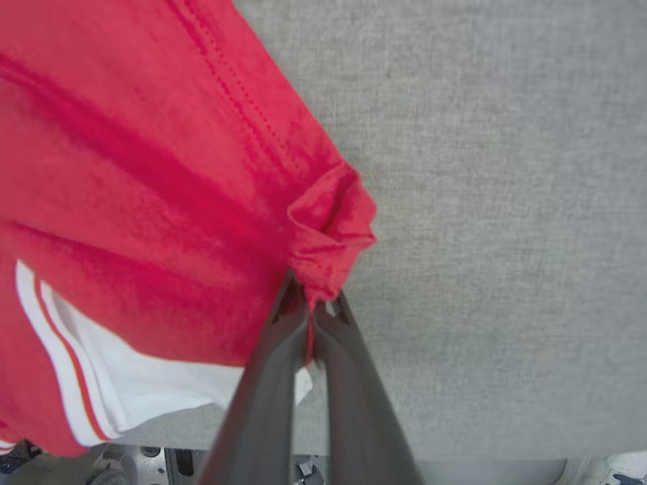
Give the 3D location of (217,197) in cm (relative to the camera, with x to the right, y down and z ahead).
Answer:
(-3.5, -1.5, 10.7)

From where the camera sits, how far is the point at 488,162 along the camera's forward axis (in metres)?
0.116

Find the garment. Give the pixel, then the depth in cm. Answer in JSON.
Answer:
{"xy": [68, 168], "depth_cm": 10.3}

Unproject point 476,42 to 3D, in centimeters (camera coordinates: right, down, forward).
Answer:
(4.7, -6.2, 10.4)

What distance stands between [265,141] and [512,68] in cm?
8.2

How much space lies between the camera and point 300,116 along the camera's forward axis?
0.104 m

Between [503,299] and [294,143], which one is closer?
[294,143]

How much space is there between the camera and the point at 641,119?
0.115 meters

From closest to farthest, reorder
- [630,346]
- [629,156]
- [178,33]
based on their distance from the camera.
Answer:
[178,33] < [629,156] < [630,346]

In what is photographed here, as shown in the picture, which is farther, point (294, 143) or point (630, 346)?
point (630, 346)

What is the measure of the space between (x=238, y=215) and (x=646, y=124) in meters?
0.142

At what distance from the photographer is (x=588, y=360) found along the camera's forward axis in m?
0.143

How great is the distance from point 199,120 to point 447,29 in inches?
3.21

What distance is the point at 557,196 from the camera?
0.121 meters

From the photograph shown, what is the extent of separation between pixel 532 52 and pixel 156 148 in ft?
0.404

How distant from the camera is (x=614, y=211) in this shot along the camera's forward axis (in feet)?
0.407

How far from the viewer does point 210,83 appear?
3.89 inches

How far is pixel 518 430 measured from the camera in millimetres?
155
